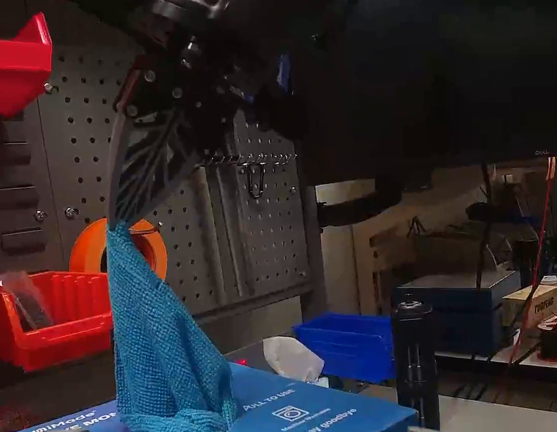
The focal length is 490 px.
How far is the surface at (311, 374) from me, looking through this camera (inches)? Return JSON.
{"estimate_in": 30}
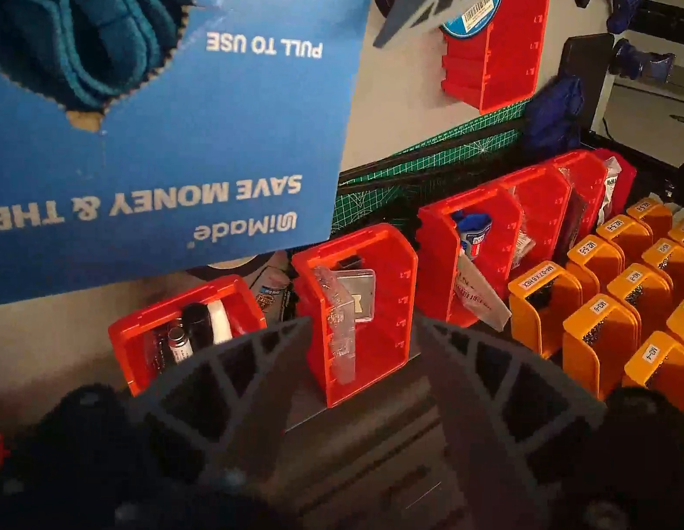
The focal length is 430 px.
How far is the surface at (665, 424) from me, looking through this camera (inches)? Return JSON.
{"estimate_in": 3}
